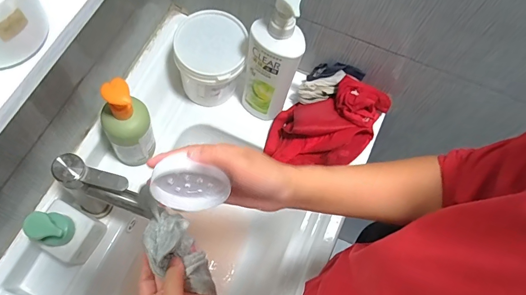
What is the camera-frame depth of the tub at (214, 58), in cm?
63.7
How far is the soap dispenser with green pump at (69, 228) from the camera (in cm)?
51.3
